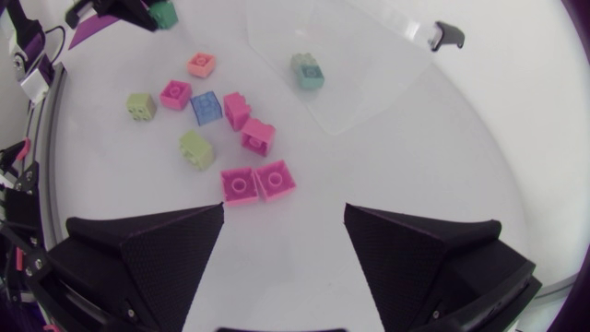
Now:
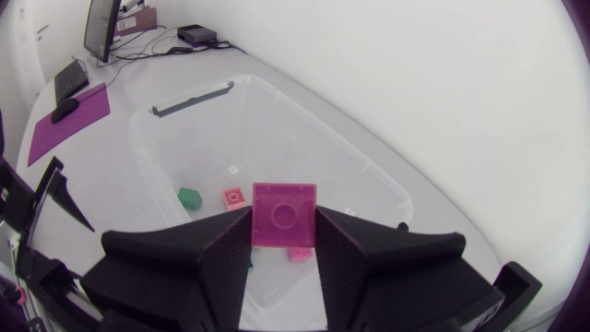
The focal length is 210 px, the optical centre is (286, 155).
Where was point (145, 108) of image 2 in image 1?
out of view
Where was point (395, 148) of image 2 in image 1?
[436, 65]
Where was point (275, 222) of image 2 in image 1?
moved
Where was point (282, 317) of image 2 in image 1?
[347, 147]
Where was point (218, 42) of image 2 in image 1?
out of view
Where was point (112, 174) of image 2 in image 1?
[174, 30]
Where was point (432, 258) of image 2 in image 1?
on the gripper
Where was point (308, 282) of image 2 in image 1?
[371, 122]
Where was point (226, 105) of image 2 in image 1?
out of view
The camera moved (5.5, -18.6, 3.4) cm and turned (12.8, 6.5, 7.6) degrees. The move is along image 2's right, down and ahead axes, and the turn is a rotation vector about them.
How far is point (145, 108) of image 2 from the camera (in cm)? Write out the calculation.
Match in image 1: out of view, so can't triangulate
Depth by eye ≈ 20.5 cm
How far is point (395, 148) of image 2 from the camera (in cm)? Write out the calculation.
Match in image 1: (436, 65)
Lens distortion: too large to triangulate
Depth by eye ≈ 53.1 cm
